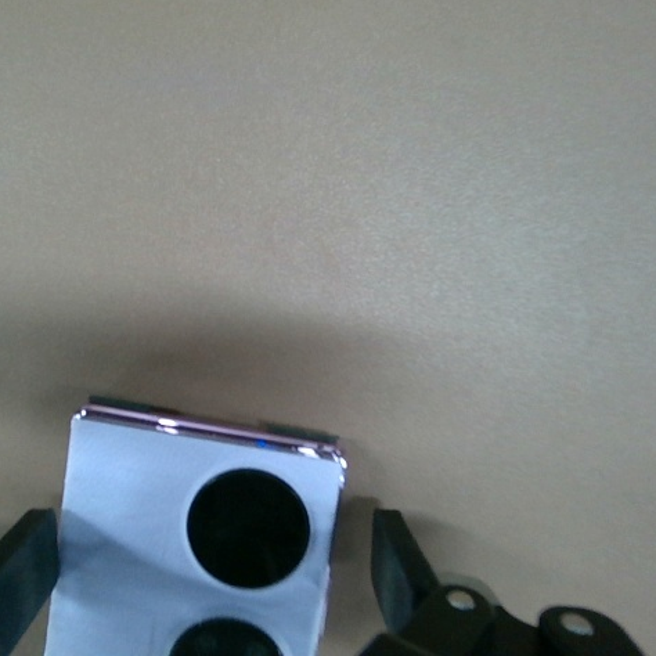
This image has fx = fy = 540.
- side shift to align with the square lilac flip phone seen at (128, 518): left: 2.3 centimetres
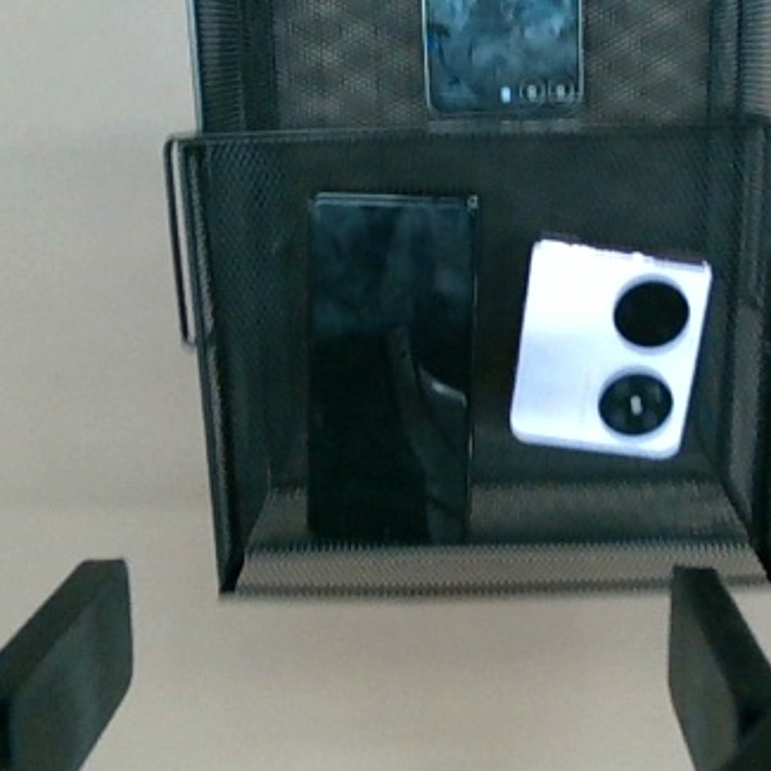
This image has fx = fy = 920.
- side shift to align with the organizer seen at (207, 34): left: 9.8 centimetres
